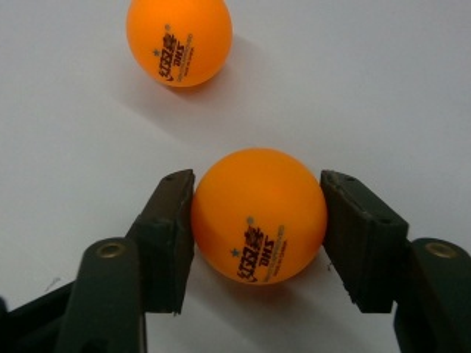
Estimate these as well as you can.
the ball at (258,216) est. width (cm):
3.3
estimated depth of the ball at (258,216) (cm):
6.9
